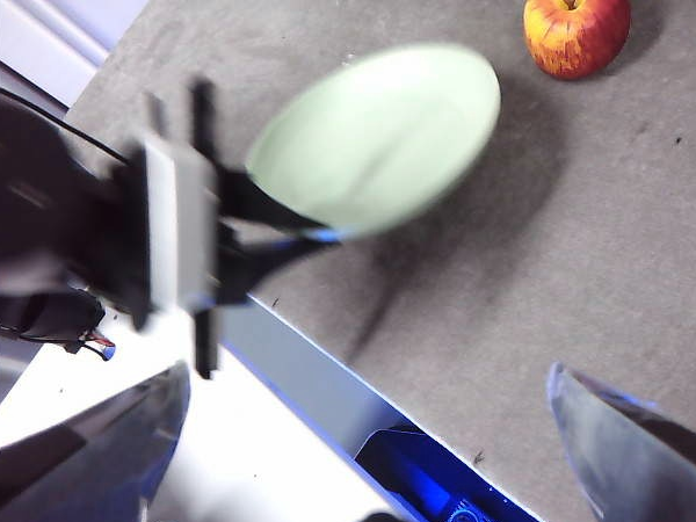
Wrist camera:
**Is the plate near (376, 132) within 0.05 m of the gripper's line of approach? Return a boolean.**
true

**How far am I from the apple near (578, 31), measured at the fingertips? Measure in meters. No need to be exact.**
0.32 m

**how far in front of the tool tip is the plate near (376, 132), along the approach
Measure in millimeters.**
344 mm

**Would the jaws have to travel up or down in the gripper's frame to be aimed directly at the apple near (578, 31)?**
up

